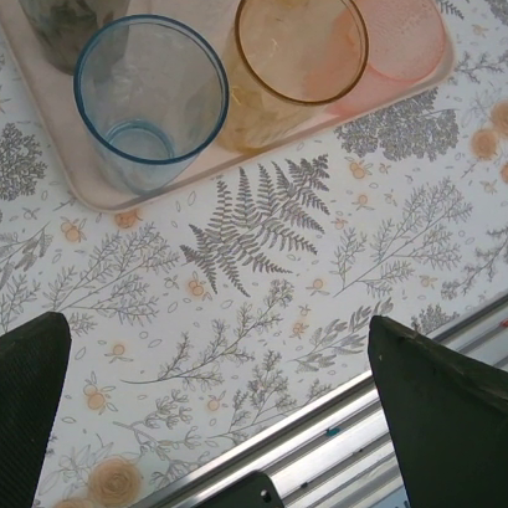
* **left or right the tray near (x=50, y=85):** left
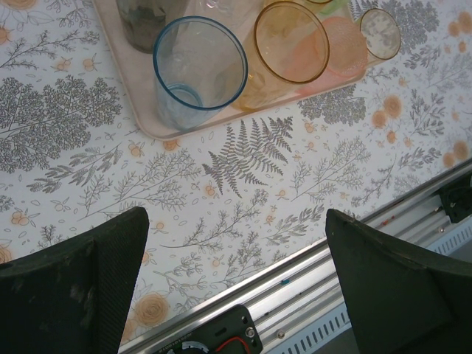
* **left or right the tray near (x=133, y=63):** left
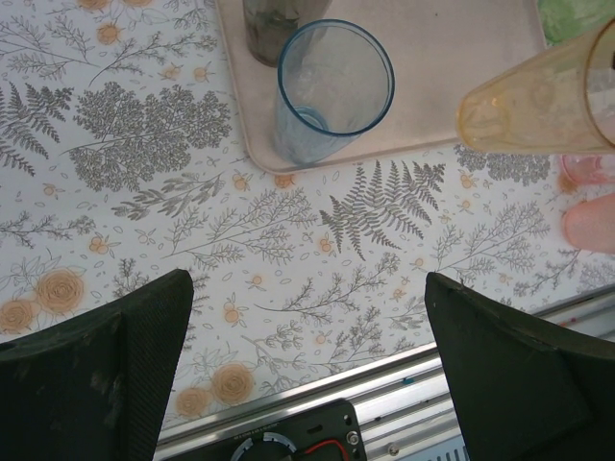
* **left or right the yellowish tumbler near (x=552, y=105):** right
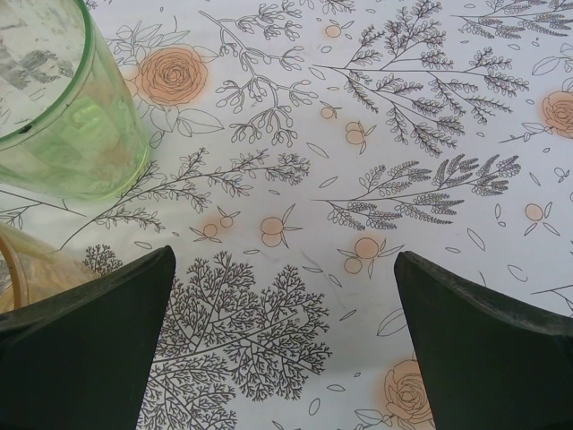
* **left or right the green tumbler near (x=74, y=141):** left
